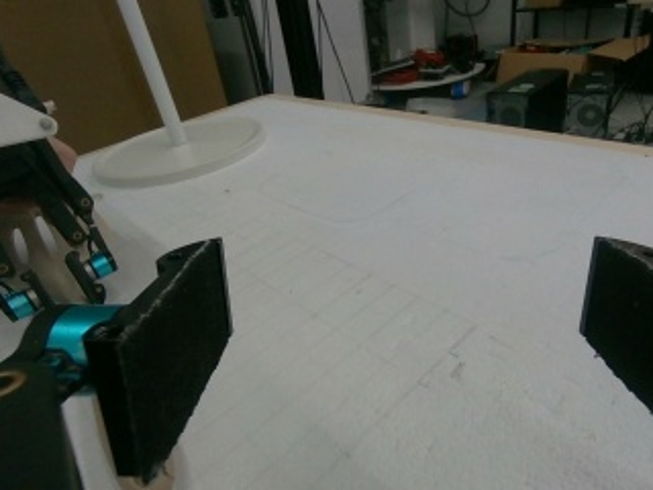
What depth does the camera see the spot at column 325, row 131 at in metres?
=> around 0.556 m
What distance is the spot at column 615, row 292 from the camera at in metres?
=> around 0.086 m
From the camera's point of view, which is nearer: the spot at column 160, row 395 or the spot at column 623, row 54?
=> the spot at column 160, row 395
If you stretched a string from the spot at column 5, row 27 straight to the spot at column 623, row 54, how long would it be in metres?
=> around 2.556 m
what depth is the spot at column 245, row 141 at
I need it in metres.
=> around 0.536 m
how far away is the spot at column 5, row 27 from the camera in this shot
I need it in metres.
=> around 1.474 m
